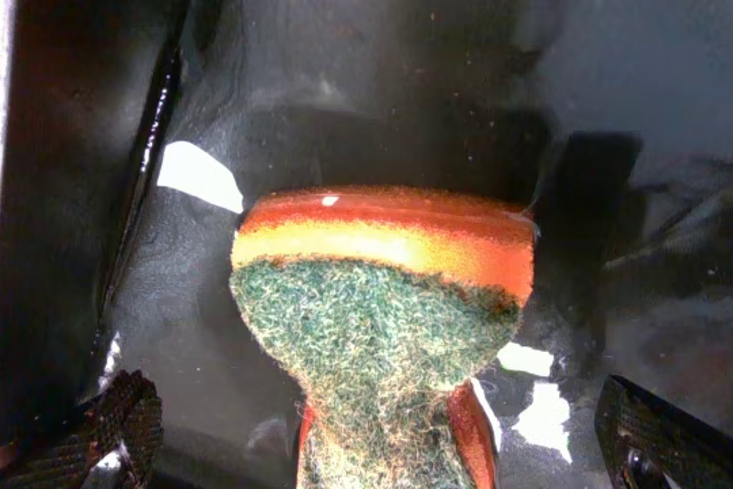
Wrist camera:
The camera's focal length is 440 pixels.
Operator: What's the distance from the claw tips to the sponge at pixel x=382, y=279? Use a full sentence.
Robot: The sponge at pixel x=382, y=279 is located 0.03 metres from the end effector's fingertips.
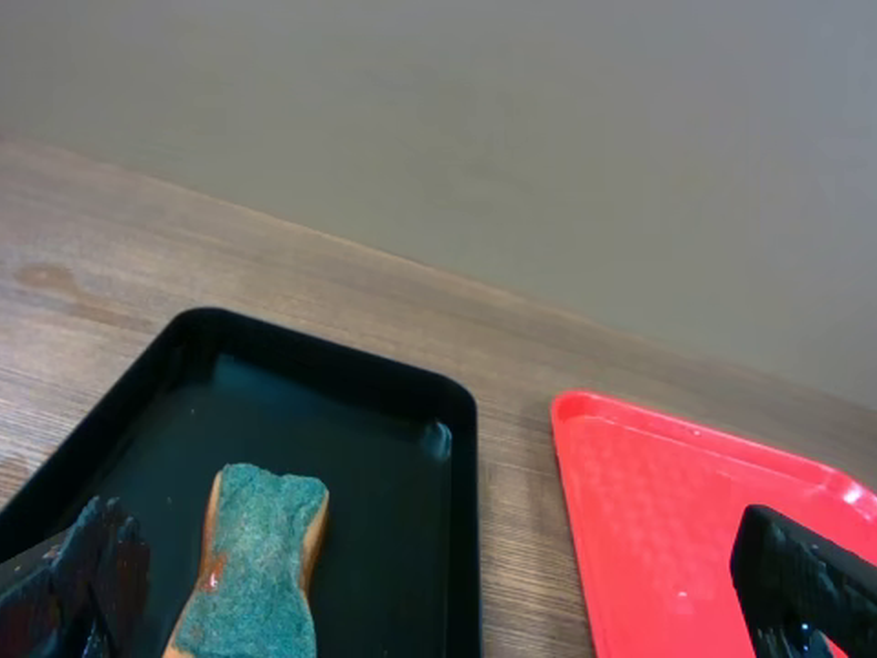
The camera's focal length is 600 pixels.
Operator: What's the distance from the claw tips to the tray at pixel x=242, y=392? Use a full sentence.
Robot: The tray at pixel x=242, y=392 is located 0.29 metres from the end effector's fingertips.
